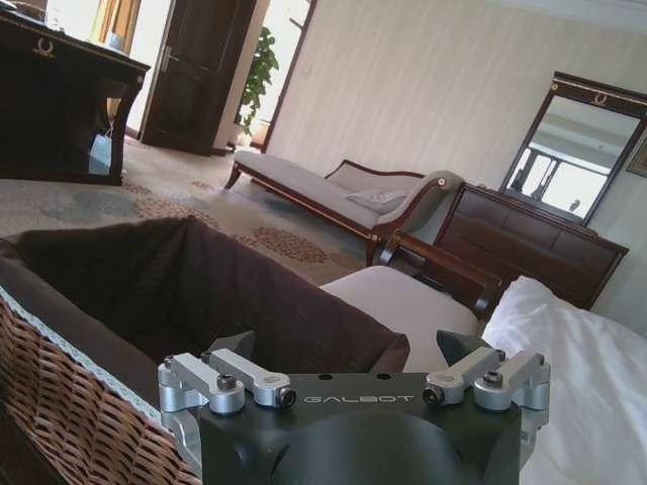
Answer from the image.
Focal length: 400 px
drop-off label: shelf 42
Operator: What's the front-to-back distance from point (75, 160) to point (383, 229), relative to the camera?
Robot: 1.6 ft.
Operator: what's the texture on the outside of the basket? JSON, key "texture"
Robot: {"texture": "woven wicker"}
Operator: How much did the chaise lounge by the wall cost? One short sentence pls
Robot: I can't tell its price from a photo.
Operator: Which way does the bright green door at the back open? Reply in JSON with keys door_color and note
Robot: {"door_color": "dark brown", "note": "the door at the back is dark brown, not green; can't be sure which way it opens"}
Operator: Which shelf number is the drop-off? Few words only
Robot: shelf 42
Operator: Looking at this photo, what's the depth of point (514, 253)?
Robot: 9.4 ft.
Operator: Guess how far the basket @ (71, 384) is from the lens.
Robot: 1.3 ft.
